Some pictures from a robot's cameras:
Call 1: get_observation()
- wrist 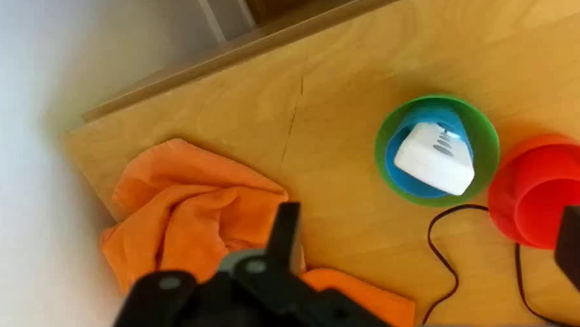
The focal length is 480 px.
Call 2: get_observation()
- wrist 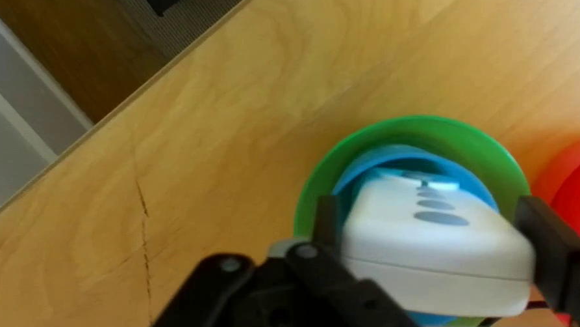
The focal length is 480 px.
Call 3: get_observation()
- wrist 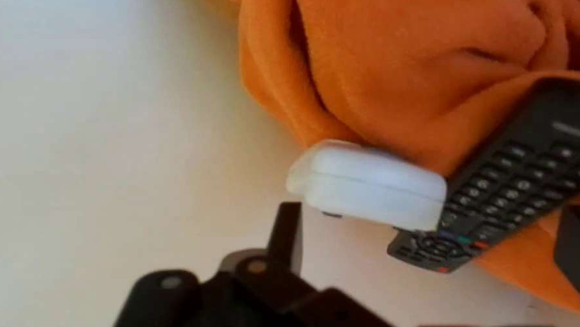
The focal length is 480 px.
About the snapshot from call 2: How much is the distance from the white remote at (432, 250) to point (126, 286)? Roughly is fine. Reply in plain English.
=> Around 23 centimeters, point to point.
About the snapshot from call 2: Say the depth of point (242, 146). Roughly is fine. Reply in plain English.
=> Roughly 28 centimeters.
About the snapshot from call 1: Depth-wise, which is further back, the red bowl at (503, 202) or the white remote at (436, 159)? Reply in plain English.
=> The red bowl, I'd say.
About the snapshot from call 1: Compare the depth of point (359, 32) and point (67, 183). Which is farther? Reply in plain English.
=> The farther one is point (67, 183).
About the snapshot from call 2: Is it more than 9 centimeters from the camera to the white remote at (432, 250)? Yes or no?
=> Yes
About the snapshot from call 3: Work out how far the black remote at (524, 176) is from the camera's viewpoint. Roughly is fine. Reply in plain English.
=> Estimated at 21 centimeters.
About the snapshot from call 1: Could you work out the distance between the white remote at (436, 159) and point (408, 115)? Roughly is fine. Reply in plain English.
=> Just about 8 centimeters.
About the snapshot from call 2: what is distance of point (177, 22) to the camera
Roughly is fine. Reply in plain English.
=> 104 centimeters from the camera.
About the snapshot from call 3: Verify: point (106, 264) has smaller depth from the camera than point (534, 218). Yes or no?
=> No
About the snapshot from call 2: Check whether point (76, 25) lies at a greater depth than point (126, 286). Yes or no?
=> Yes
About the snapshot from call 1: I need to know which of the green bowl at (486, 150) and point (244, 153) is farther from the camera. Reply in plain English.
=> I'd go with point (244, 153).
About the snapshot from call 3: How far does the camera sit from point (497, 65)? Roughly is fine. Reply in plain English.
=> It's 21 centimeters away.
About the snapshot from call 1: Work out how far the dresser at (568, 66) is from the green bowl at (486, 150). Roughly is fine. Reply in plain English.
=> About 11 centimeters, straight-line.
